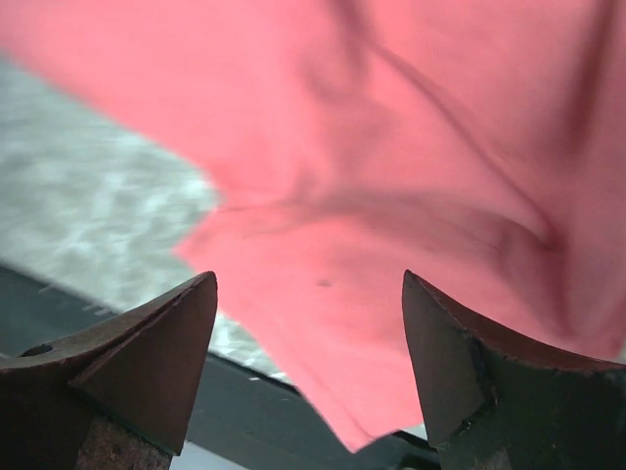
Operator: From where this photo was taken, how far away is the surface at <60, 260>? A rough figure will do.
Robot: The surface at <60, 260> sits about 11 inches away.
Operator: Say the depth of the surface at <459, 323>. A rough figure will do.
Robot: Its depth is about 4 inches.
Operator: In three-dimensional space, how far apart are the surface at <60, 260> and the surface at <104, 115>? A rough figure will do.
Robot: ~5 inches
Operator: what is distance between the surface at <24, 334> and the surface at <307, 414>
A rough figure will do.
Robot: ~11 inches
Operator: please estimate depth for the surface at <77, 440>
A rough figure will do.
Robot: Somewhere near 3 inches.
